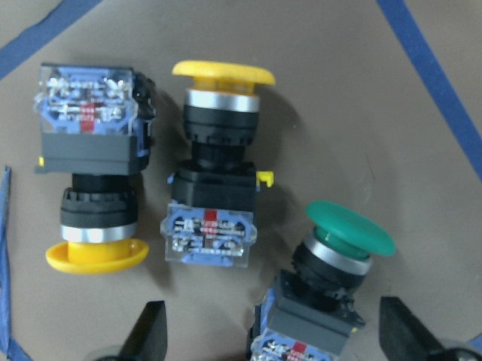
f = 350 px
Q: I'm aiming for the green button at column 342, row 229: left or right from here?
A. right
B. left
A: A
